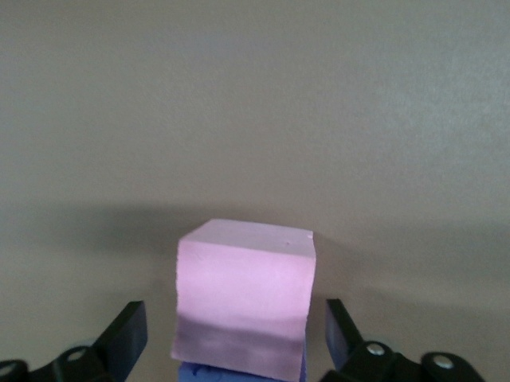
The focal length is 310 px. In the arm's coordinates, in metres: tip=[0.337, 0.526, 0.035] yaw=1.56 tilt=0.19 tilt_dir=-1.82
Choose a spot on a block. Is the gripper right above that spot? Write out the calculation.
Block: pixel (245, 274)
Spot straight below the gripper: (236, 304)
Error right in the image ≈ 0.010 m
Error up in the image ≈ 0.025 m
Image right, in the arm's axes = (cos(yaw), sin(yaw)) = (cos(1.56), sin(1.56)) = (0.011, 1.000)
Image up, in the arm's axes = (-sin(yaw), cos(yaw)) = (-1.000, 0.011)
Move = error right * image right + error up * image up = 0.010 * (0.011, 1.000) + 0.025 * (-1.000, 0.011) = (-0.025, 0.010) m
Goal = tip + move = (0.337, 0.526) + (-0.025, 0.010) = (0.312, 0.536) m
Distance to move = sqrt((-0.025)^2 + 0.010^2) = 0.027 m
Lined up (within 0.02 m)? 0.027 >= 0.02, so no
